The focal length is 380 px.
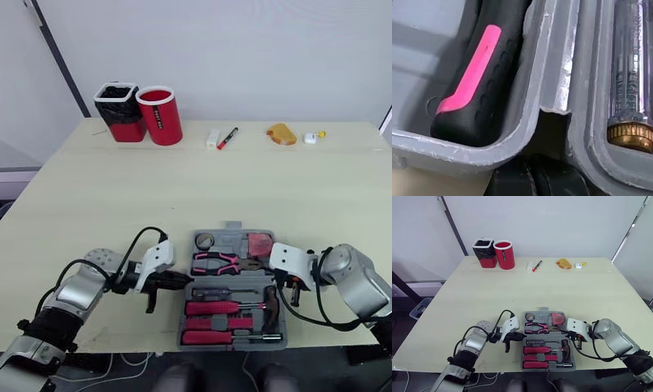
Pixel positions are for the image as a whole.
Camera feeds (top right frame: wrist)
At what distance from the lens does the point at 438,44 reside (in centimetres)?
10.2

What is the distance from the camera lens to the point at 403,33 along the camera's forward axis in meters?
0.100

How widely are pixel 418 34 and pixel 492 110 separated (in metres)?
0.033

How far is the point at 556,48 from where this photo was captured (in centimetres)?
8.7

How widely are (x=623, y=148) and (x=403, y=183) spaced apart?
5.6 cm

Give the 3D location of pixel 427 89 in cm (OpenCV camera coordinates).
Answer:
(-2.5, -0.2, 10.0)

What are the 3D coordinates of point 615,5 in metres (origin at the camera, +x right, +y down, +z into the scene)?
(0.026, -0.026, 0.110)

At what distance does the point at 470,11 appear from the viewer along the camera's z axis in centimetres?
10.6

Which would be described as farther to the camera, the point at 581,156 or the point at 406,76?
the point at 406,76

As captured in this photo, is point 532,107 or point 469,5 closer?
point 532,107

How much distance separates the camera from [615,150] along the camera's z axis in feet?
0.259

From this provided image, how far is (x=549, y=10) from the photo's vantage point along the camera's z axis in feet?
0.300

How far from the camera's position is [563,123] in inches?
3.36

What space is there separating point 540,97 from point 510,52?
17 millimetres

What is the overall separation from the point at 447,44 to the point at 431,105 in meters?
0.017

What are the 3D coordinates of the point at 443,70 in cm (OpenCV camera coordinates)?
(-2.2, -0.7, 10.2)

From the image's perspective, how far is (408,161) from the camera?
3.03 inches

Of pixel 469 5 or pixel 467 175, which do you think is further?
pixel 469 5

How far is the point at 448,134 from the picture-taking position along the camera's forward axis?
7.9 centimetres
